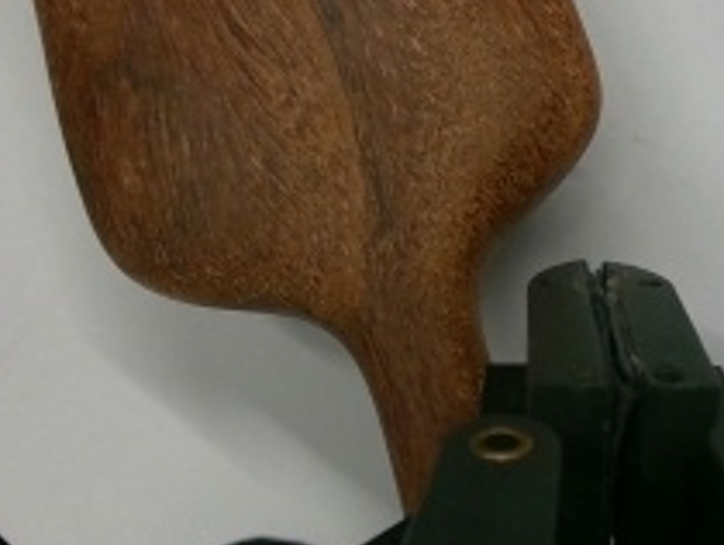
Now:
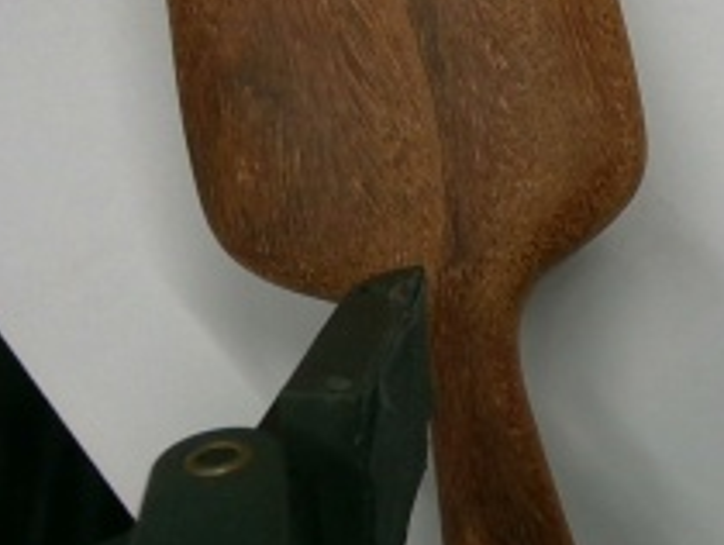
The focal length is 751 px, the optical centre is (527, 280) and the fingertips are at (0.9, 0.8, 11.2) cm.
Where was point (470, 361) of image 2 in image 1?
[418, 349]
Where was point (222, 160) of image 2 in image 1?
[105, 167]
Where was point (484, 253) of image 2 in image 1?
[417, 217]
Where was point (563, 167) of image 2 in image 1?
[499, 106]
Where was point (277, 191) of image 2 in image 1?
[168, 188]
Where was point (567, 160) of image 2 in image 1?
[502, 98]
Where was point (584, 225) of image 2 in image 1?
[536, 172]
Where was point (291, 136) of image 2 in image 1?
[176, 122]
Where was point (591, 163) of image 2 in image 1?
[532, 99]
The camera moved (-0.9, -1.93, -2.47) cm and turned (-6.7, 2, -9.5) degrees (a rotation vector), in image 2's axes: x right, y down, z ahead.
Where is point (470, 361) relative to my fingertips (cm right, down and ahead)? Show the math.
In image 1: (418, 349)
Lens distortion: small
Corrected for the turn = (418, 349) rotated by (6.7, -2, 9.5) degrees = (389, 240)
Shift in y = 240 − 361 = -121 px
Pixels from centre = 240 − 280 = -40 px
Depth = (focal length × move down − pixels from centre × move ahead) / shift = (751 × (-1.93) − (-40) × (-2.47)) / (-121) = (-1449.43 − 98.8) / (-121) = -1548.23 / (-121) = 12.8 cm
Right of the camera = (x − centre x) × depth / focal length = (470 − 527) × 12.8 / 751 = -1.0 cm
Down from the camera = (y − centre y) × depth / focal length = (361 − 280) × 12.8 / 751 = 1.4 cm
Offset = (right, down, depth) − fingertips = (-1.0, 1.4, 12.8) − (0.9, 0.8, 11.2) = (-1.9, 0.6, 1.6) cm
Between the fingers? maybe
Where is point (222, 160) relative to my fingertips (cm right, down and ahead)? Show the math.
In image 1: (105, 167)
Lens distortion: small
Corrected for the turn = (105, 167) rotated by (6.7, -2, 9.5) degrees = (89, -3)
Shift in y = -3 − 160 = -163 px
Pixels from centre = -3 − 280 = -283 px
Depth = (focal length × move down − pixels from centre × move ahead) / shift = (751 × (-1.93) − (-283) × (-2.47)) / (-163) = (-1449.43 − 699.01) / (-163) = -2148.44 / (-163) = 13.2 cm
Right of the camera = (x − centre x) × depth / focal length = (222 − 527) × 13.2 / 751 = -5.4 cm
Down from the camera = (y − centre y) × depth / focal length = (160 − 280) × 13.2 / 751 = -2.1 cm
Offset = (right, down, depth) − fingertips = (-5.4, -2.1, 13.2) − (0.9, 0.8, 11.2) = (-6.3, -2.9, 2.0) cm
Between the fingers? no
